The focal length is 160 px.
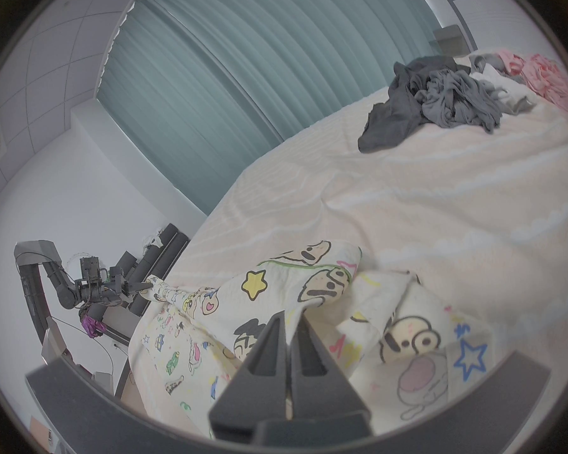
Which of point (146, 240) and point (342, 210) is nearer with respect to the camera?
point (342, 210)

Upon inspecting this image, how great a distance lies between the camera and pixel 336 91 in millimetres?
994

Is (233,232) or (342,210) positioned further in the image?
(233,232)

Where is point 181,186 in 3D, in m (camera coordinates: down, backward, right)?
(-0.570, -2.031, -1.436)

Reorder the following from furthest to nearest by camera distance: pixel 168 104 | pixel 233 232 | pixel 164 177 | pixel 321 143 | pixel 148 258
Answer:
pixel 164 177 > pixel 148 258 > pixel 168 104 > pixel 321 143 > pixel 233 232

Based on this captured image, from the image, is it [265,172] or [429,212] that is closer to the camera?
[429,212]

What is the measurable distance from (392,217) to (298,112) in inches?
54.51

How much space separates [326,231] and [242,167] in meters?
1.71

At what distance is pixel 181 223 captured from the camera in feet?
6.73

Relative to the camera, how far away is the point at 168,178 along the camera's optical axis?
195.8 centimetres

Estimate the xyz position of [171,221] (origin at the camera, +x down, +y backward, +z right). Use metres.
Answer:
(-0.081, -1.951, -1.521)

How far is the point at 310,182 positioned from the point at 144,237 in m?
2.31

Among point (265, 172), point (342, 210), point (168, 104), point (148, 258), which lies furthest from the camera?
point (148, 258)

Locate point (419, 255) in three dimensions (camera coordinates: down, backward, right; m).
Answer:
(0.025, -0.120, 0.122)

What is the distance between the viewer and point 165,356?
0.22 meters

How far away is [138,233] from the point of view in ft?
5.40

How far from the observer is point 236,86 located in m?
1.08

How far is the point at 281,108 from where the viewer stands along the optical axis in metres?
1.18

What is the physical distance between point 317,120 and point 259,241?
130.4cm

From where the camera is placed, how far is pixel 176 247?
191.0 cm

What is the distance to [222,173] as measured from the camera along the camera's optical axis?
71.17 inches

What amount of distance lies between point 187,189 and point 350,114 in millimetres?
2176

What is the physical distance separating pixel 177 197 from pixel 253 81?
1796 millimetres
